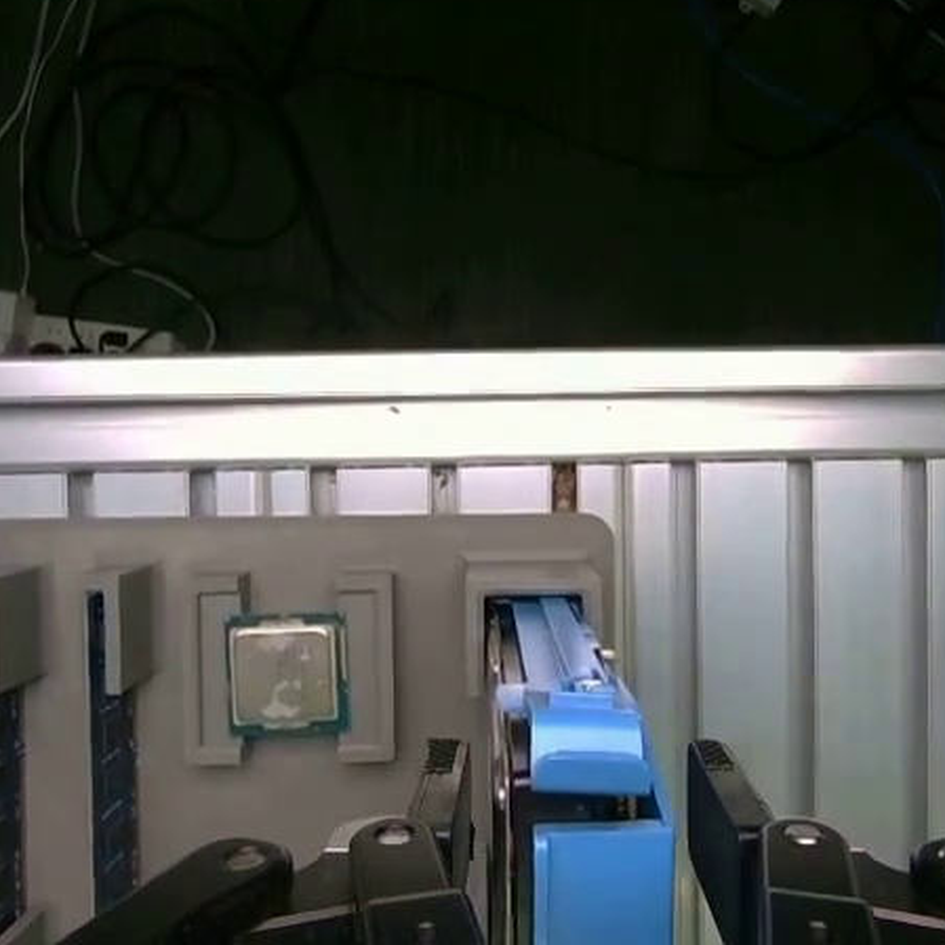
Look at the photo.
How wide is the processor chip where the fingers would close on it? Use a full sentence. The real-world width of the processor chip is close to 3.5 centimeters.
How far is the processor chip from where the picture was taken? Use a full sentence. The image puts the processor chip at a depth of 25.5 centimeters.
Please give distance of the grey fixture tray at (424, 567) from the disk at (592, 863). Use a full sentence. The distance separating the grey fixture tray and the disk is roughly 15.7 centimeters.
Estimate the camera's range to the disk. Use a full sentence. The estimated depth of the disk from the camera is 11.9 centimeters.
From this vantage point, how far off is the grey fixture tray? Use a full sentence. The image puts the grey fixture tray at a depth of 26.9 centimeters.
